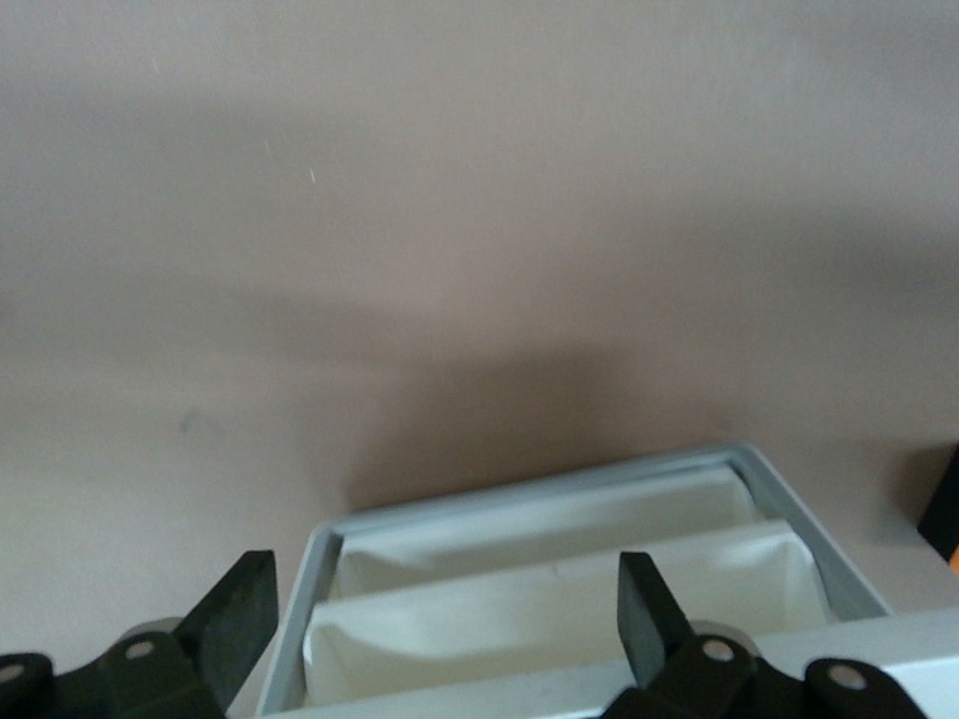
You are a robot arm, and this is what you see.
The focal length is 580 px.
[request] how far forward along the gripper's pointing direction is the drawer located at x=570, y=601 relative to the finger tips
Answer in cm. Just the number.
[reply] 12.6
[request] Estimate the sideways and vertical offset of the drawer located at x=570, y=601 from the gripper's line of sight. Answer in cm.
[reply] 5.4 right / 6.9 down
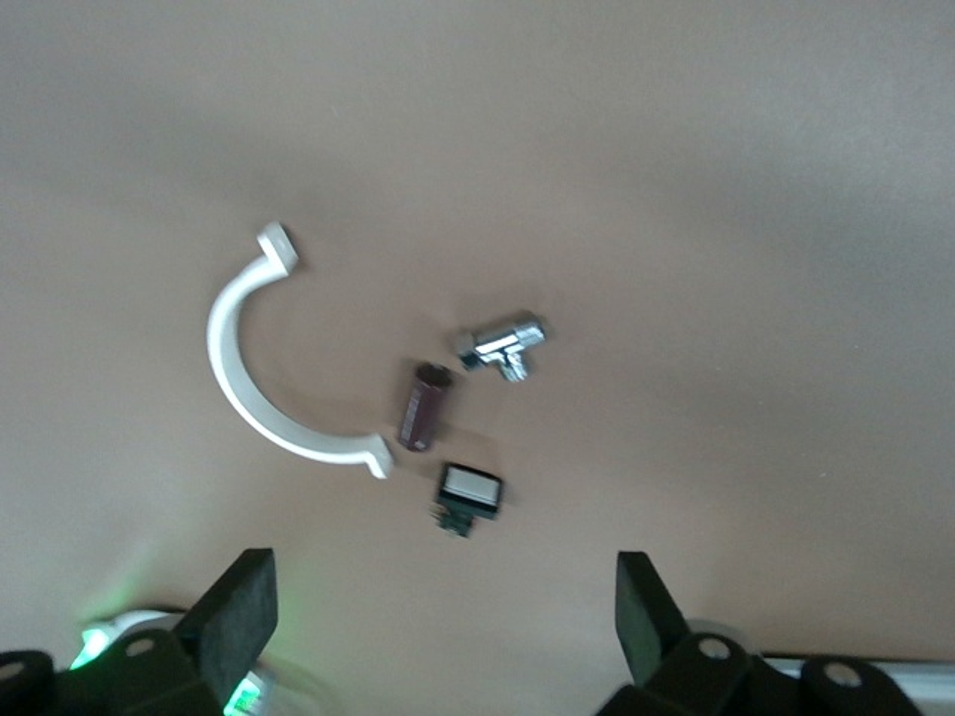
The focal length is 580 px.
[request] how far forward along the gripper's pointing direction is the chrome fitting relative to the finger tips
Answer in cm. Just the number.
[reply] 22.6
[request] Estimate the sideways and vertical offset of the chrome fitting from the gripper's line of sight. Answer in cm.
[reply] 2.4 right / 5.6 up
